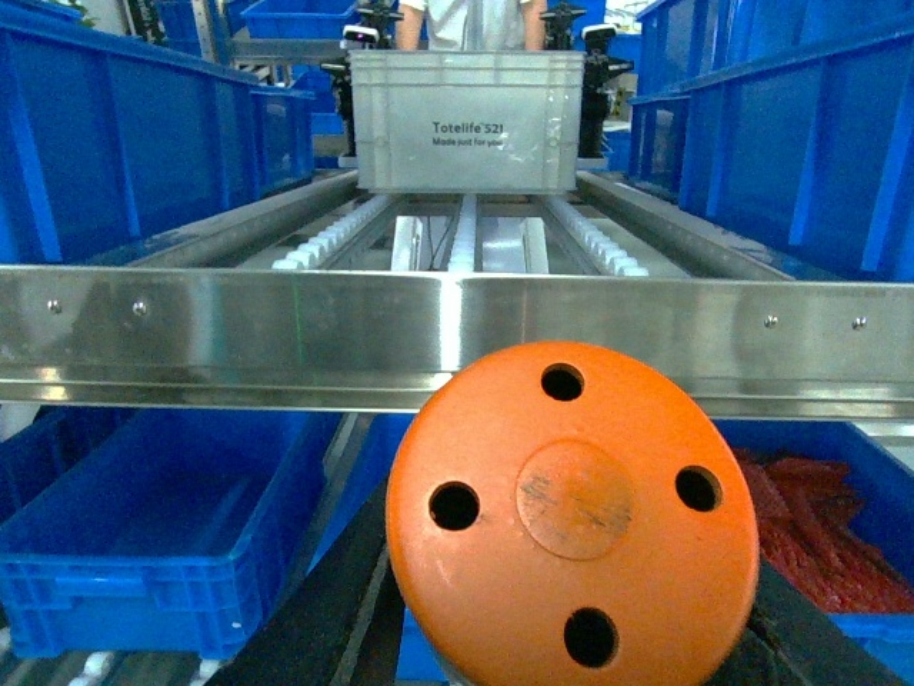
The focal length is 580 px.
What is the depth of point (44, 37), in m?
0.380
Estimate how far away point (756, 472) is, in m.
0.936
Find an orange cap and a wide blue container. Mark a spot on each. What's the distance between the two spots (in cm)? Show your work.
Orange cap: pixel (573, 535), depth ≈ 6.4 cm
Wide blue container: pixel (217, 522), depth ≈ 95.3 cm
Offset in the image plane ≈ 49.9 cm
Depth offset = 95.3 - 6.4 = 88.9 cm
Straight-line distance = sqrt(offset in the image plane^2 + depth offset^2) = sqrt(49.9^2 + 88.9^2) = 101.9 cm
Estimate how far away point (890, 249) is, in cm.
38.3
